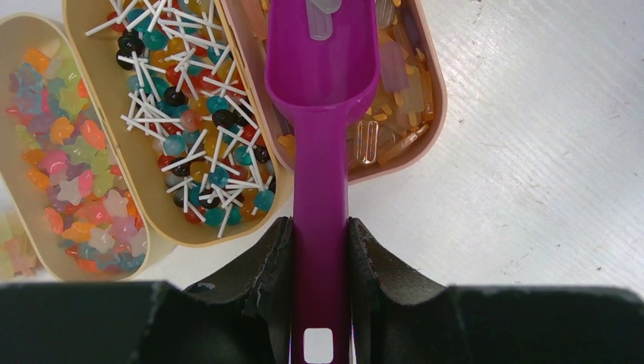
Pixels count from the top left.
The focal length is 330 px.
How far is the gummies at 396,98 from where the picture was taken in meters? Just the number.
Answer:
0.19
Camera-wise, the spot at pixel 392,293 or the magenta scoop at 319,68, which is closer?
Answer:
spot at pixel 392,293
So how far away from us is the spot at pixel 304,330 in this picture in meters? Just the number.
Answer:
0.11
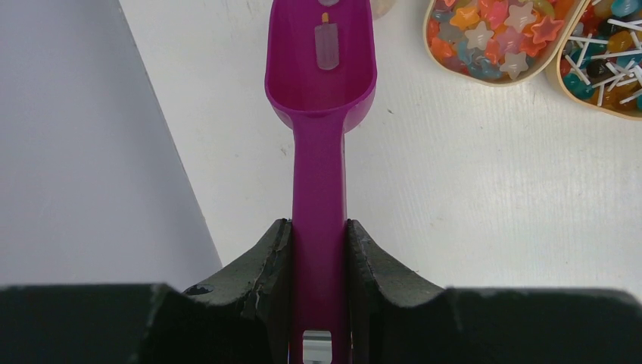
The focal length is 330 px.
How far is the magenta plastic scoop at 317,152 from where the picture was taken in meters? Just the number.
Answer:
0.14
Camera-wise, the spot at pixel 128,174 or the spot at pixel 301,224, which is closer?
Answer:
spot at pixel 301,224
So how far away from us is the spot at pixel 432,117 in this picture in meters? Just the number.
Answer:
0.33
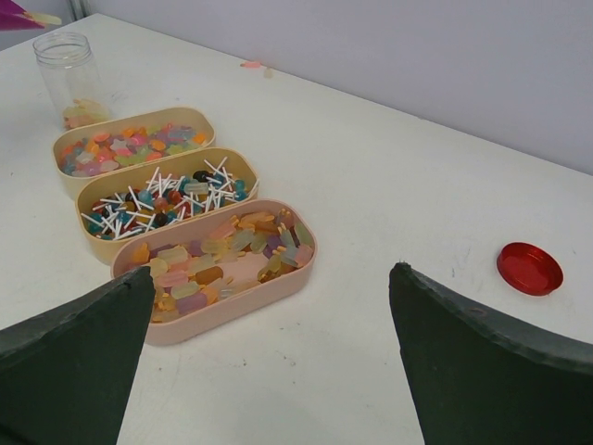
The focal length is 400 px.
How far is the spot at pixel 52,386 from where the picture was taken in meters? Just the number.
Answer:
0.08
Camera-wise, the spot at pixel 6,28 or the spot at pixel 584,241, which is closer?
Answer:
spot at pixel 6,28
So how far away from us is the spot at pixel 401,381 in this picture in meters? Just the number.
Answer:
0.35
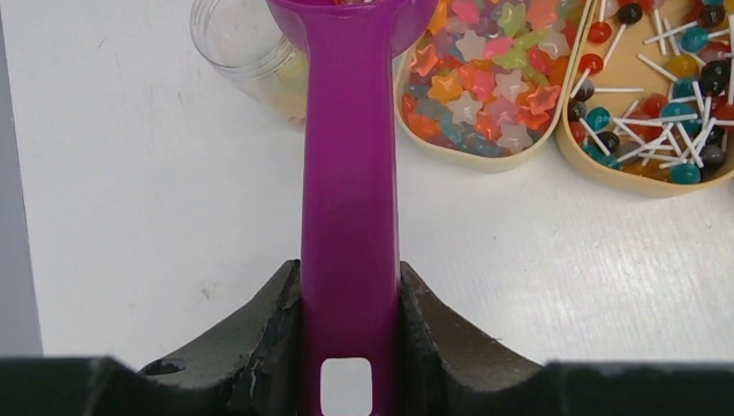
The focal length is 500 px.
How far is the spot at pixel 334,343 from where the picture was taken in meters? Just the number.
Answer:
0.10
Camera-wise, the magenta scoop at 349,159 or the table at 151,227, which is closer?
Answer:
magenta scoop
So how far away from us is the spot at pixel 650,159 in this picture in meters? Just the number.
Answer:
0.30
